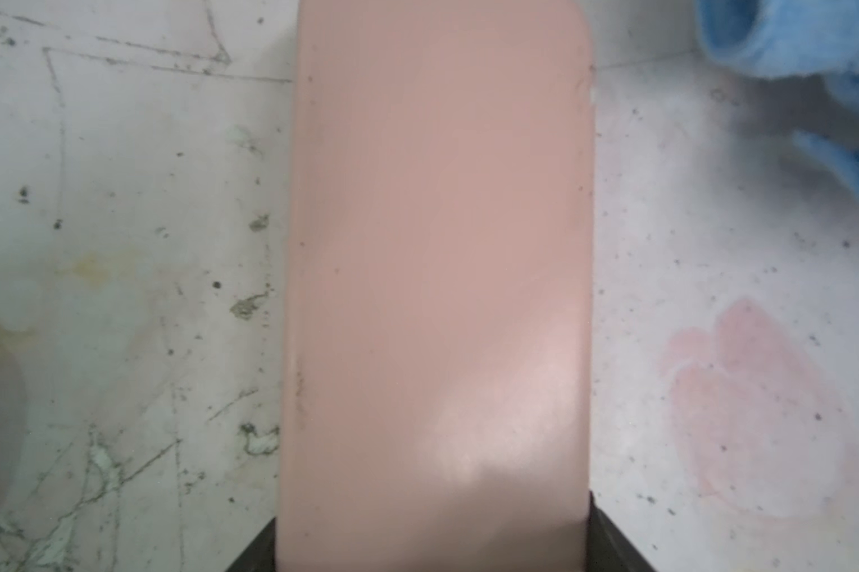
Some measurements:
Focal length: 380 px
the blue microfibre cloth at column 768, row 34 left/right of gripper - Right.
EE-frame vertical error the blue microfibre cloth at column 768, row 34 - Up by 10.3 centimeters.
